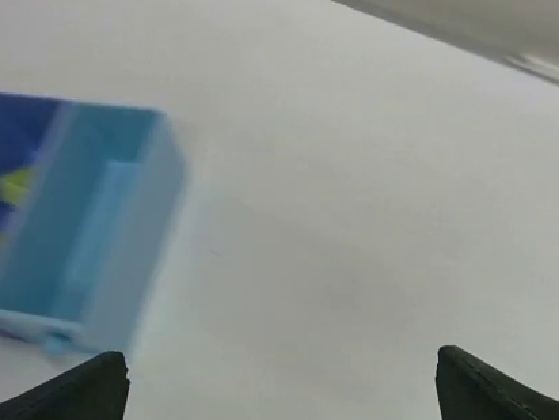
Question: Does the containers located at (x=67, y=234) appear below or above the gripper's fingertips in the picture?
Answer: Above

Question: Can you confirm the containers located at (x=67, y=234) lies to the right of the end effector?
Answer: No

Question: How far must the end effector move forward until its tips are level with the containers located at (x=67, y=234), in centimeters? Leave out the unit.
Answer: 21.9

